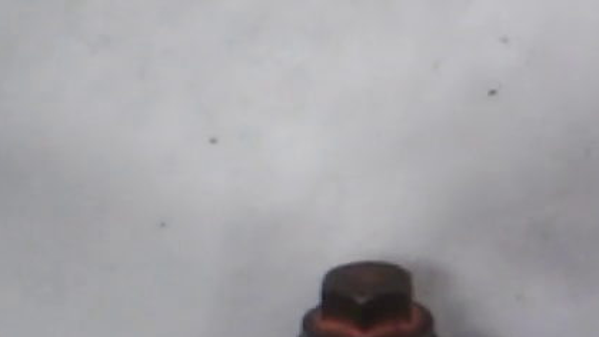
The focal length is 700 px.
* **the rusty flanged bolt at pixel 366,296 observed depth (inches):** 3.9
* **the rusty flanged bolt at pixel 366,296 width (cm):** 1.3
